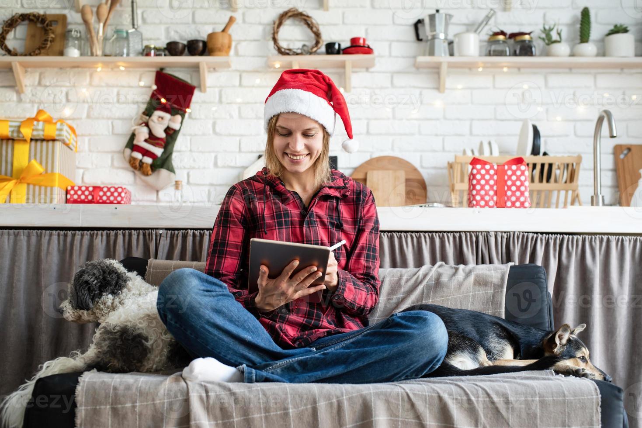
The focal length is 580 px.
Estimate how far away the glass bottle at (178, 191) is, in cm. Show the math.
Edge pixels: (178, 180), (177, 205)
True size ≈ 12.8 cm
Size in the image = sqrt((178 - 177)^2 + (205 - 180)^2) = 25 px
Depth = focal length * true size / size in the image = 580 * 12.8 / 25 = 297.0 cm
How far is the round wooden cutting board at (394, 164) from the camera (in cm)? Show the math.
Edge pixels: (355, 167), (426, 201)
True size ≈ 40.1 cm
Size in the image = sqrt((426 - 355)^2 + (201 - 167)^2) = 79 px
Depth = focal length * true size / size in the image = 580 * 40.1 / 79 = 294.4 cm
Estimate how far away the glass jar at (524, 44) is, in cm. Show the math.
Edge pixels: (524, 33), (524, 56)
True size ≈ 11.4 cm
Size in the image = 56 - 33 = 23 px
Depth = focal length * true size / size in the image = 580 * 11.4 / 23 = 287.5 cm
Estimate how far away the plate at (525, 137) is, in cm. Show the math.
Edge pixels: (528, 119), (523, 156)
True size ≈ 18.1 cm
Size in the image = sqrt((528 - 523)^2 + (156 - 119)^2) = 37 px
Depth = focal length * true size / size in the image = 580 * 18.1 / 37 = 283.7 cm
